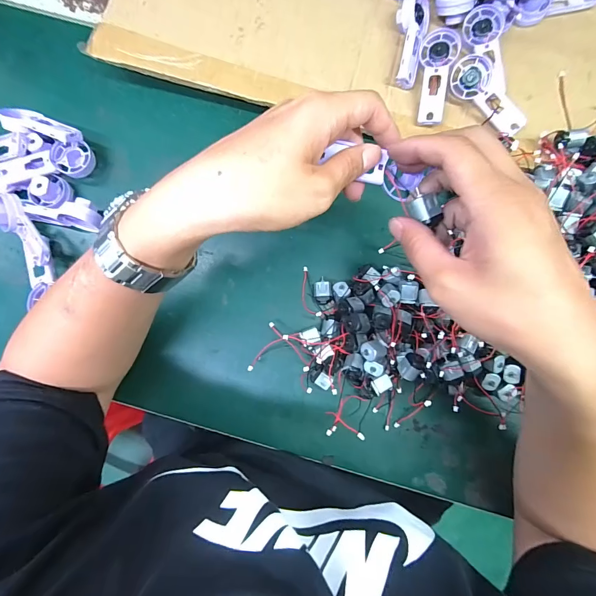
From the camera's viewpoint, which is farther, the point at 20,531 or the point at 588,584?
the point at 588,584

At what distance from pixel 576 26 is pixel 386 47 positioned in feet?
0.716

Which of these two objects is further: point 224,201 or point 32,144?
point 32,144

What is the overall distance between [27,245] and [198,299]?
0.184 meters

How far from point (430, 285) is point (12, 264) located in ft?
1.443

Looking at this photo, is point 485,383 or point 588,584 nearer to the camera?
point 588,584

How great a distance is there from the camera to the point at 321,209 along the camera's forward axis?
20.7 centimetres

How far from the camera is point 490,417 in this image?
1.161 feet

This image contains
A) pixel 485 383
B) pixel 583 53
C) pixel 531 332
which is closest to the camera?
pixel 531 332

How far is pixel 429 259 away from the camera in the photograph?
21.2cm

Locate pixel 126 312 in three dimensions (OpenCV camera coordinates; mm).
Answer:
(-124, 10, 250)

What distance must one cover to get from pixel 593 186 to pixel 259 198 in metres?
0.314

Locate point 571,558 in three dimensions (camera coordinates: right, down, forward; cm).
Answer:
(19.4, 18.5, 24.7)

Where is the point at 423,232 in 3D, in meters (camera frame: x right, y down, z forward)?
(0.081, -0.042, 0.223)

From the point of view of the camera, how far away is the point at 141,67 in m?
0.370

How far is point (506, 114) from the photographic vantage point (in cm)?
36.2

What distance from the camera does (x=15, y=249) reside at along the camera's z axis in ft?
1.281

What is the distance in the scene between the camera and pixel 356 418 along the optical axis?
363mm

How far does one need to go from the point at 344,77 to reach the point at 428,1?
0.392 ft

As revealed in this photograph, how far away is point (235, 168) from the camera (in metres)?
0.186

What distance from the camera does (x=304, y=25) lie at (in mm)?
382

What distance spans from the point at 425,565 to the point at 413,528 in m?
0.043

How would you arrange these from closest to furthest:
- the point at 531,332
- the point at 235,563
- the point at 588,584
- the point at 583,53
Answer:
the point at 531,332 < the point at 235,563 < the point at 588,584 < the point at 583,53
